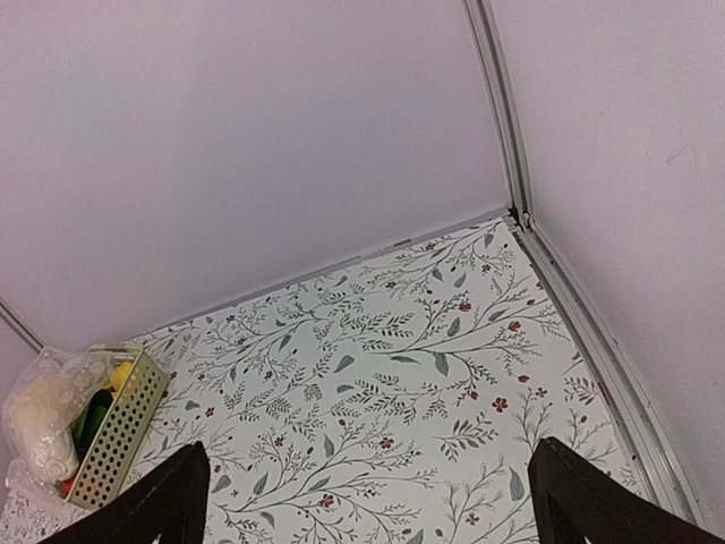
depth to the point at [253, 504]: 37.7 centimeters
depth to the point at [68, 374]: 47.4 centimeters
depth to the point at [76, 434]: 43.5 centimeters
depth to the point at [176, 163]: 54.6 centimeters
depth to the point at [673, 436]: 25.5 centimeters
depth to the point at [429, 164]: 57.9 centimeters
